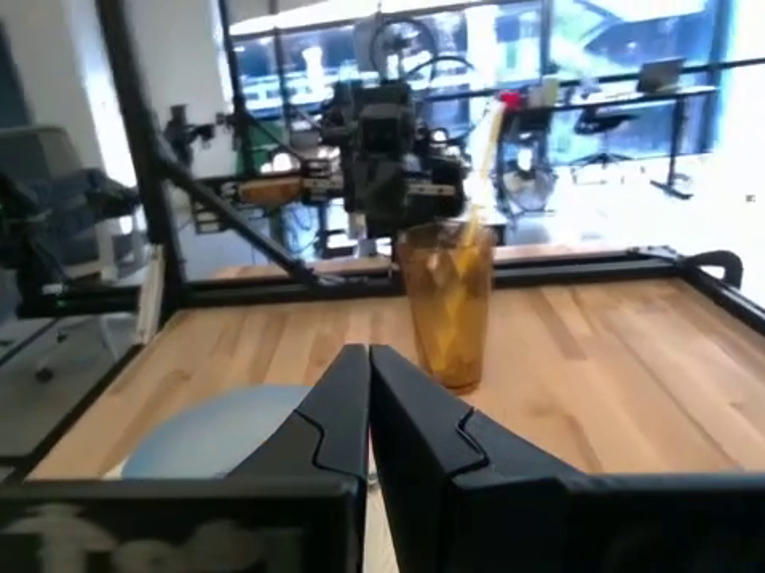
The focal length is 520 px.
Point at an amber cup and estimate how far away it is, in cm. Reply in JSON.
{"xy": [446, 249], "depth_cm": 47.0}
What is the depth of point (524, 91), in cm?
378.2
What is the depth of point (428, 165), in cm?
57.6
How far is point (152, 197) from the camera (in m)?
0.744
